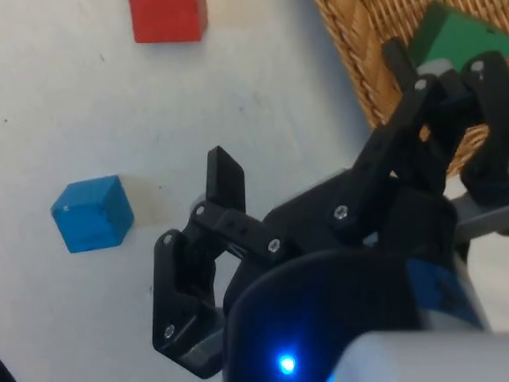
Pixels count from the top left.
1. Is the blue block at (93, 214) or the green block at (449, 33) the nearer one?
The green block sits closer.
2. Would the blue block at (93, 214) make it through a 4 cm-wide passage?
No.
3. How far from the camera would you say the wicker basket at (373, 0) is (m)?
That's 0.398 m.
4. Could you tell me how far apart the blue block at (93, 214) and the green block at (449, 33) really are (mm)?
Roughly 315 mm in a straight line.
